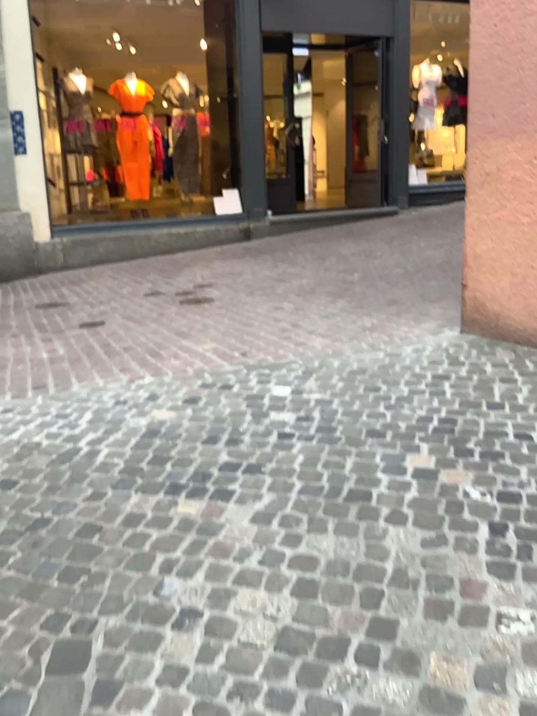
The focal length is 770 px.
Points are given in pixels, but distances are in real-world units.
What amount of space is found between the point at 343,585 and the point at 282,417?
1221 millimetres

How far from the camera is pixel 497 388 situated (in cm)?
361

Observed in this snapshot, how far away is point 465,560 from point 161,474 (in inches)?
47.5

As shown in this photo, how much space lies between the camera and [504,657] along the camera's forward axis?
2002 mm

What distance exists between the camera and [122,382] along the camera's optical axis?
3.97m

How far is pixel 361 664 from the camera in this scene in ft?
6.59

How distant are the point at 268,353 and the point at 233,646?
2363 mm

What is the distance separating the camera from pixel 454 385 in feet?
12.1

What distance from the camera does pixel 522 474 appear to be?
284cm

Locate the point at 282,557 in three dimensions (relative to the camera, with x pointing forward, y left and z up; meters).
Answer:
(2.45, -0.05, -0.63)

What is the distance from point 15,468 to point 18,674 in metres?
1.20

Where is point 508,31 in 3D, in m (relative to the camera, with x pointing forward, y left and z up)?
(3.92, -1.22, 1.66)

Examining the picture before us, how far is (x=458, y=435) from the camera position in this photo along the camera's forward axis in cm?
317

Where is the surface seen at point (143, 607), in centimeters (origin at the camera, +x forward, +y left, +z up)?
(228, 37, -73)

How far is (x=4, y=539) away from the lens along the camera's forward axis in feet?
8.66

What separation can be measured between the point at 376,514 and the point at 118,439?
1.22 m

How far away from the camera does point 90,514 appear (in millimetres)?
2766
